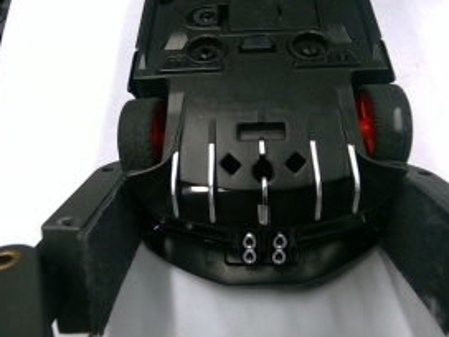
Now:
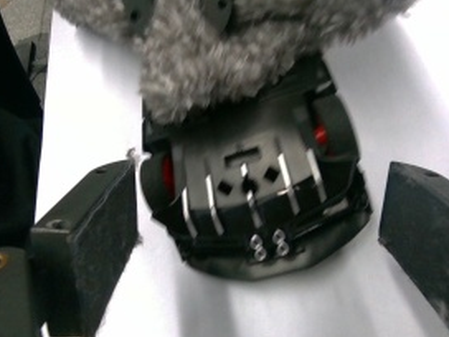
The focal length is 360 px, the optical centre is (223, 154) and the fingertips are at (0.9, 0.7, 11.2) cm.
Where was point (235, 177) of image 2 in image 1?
[247, 154]
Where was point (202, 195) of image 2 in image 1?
[198, 166]
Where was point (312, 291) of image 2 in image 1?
[304, 310]
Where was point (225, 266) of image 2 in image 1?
[195, 259]
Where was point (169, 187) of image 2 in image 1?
[156, 146]
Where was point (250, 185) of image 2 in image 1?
[265, 170]
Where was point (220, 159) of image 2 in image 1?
[231, 126]
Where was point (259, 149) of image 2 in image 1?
[286, 127]
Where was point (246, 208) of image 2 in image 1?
[255, 198]
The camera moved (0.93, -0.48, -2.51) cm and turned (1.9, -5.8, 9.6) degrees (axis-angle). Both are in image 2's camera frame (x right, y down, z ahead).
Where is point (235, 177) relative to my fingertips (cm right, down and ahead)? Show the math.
Same point in image 1: (247, 154)
Lens distortion: small
Corrected for the turn = (247, 154) rotated by (-1.9, 5.8, -9.6) degrees = (284, 159)
Disparity in x = 284 − 235 = 49 px
Pixels from centre = 284 − 223 = 61 px
Depth = (focal length × move right − pixels from centre × move ahead) ÷ disparity = (360 × 0.93 − 61 × (-2.51)) ÷ 49 = (334.8 − (-153.11)) ÷ 49 = 487.91 ÷ 49 = 10.0 cm
Right of the camera = (x − centre x) × depth ÷ focal length = (235 − 223) × 10.0 ÷ 360 = 0.3 cm
Down from the camera = (y − centre y) × depth ÷ focal length = (177 − 154) × 10.0 ÷ 360 = 0.6 cm
From the fingertips = (right, down, depth) − fingertips = (0.3, 0.6, 10.0) − (0.9, 0.7, 11.2) = (-0.6, -0.1, -1.2) cm
Between the fingers? yes
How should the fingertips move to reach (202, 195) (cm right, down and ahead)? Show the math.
Same point in image 1: (198, 166)
Lens distortion: small
Corrected for the turn = (198, 166) rotated by (-1.9, 5.8, -9.6) degrees = (238, 179)
Disparity in x = 238 − 202 = 36 px
Pixels from centre = 238 − 223 = 15 px
Depth = (focal length × move right − pixels from centre × move ahead) ÷ disparity = (360 × 0.93 − 15 × (-2.51)) ÷ 36 = (334.8 − (-37.65)) ÷ 36 = 372.45 ÷ 36 = 10.3 cm
Right of the camera = (x − centre x) × depth ÷ focal length = (202 − 223) × 10.3 ÷ 360 = -0.6 cm
Down from the camera = (y − centre y) × depth ÷ focal length = (195 − 154) × 10.3 ÷ 360 = 1.2 cm
From the fingertips = (right, down, depth) − fingertips = (-0.6, 1.2, 10.3) − (0.9, 0.7, 11.2) = (-1.5, 0.5, -0.9) cm
Between the fingers? yes
